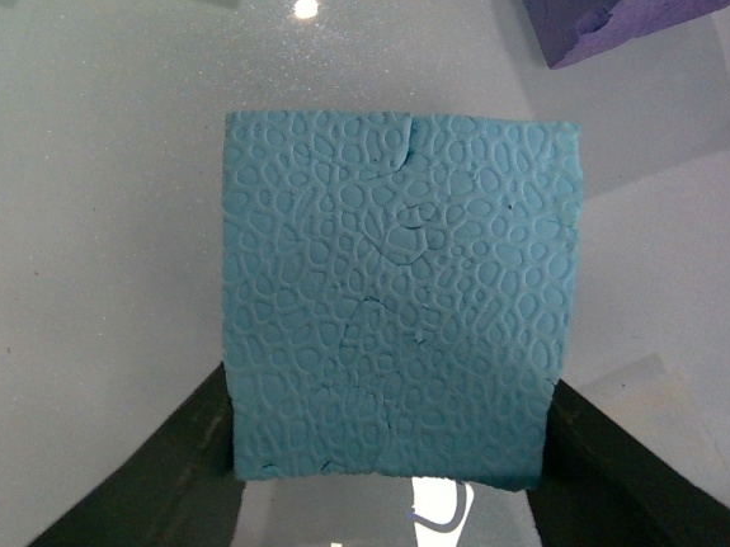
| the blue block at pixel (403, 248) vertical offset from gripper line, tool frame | 0.030 metres up. |
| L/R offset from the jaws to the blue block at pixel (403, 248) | 0.002 metres to the right. |
